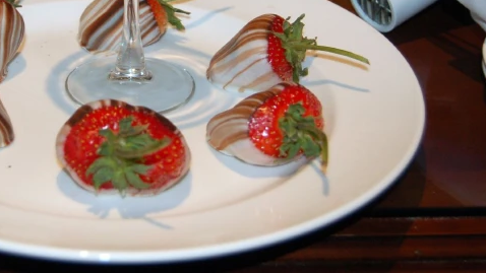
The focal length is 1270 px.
<question>I want to know how far the chocolate covered strawberry at (266, 55) is from the spot at pixel (375, 131). Give it in cm. Use a full sentence.</question>
<answer>Measured point to point, the chocolate covered strawberry at (266, 55) and the spot at pixel (375, 131) are 6.6 centimetres apart.</answer>
<question>I want to know how far the spot at pixel (335, 183) is from the spot at pixel (433, 77). Give it in cm. Use a full sentence.</question>
<answer>Measured point to point, the spot at pixel (335, 183) and the spot at pixel (433, 77) are 14.3 centimetres apart.</answer>
<question>So how far away from us is the chocolate covered strawberry at (266, 55) in this picture? Give it in cm. Use a full sentence.</question>
<answer>The depth of the chocolate covered strawberry at (266, 55) is 58.5 centimetres.</answer>
<question>which one closer to camera, the spot at pixel (433, 77) or the spot at pixel (375, 131)? Use a full sentence.</question>
<answer>Looking at the spot at pixel (433, 77) and the spot at pixel (375, 131), the camera sits closer to the spot at pixel (375, 131).</answer>
<question>Where along the depth axis is the spot at pixel (374, 78), counting from the camera? Give it in cm. Use a full sentence.</question>
<answer>The camera depth at the spot at pixel (374, 78) is 58.9 centimetres.</answer>
<question>Are the camera and the spot at pixel (335, 183) more than 120 centimetres apart?</question>
<answer>Nope.</answer>
